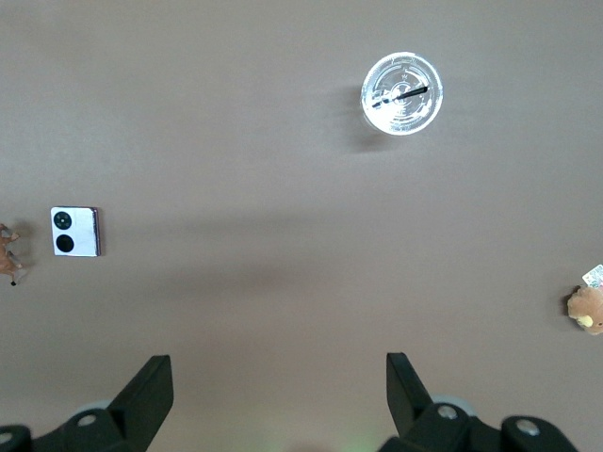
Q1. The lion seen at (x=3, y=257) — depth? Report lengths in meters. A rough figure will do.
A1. I'd say 0.61 meters.

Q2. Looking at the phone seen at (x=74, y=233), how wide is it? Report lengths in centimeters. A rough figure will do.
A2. Somewhere near 8 centimeters.

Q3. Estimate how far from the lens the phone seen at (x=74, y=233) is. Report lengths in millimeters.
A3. About 614 millimeters.

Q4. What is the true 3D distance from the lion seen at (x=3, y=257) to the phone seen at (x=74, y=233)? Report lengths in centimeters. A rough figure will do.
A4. That's roughly 13 centimeters.

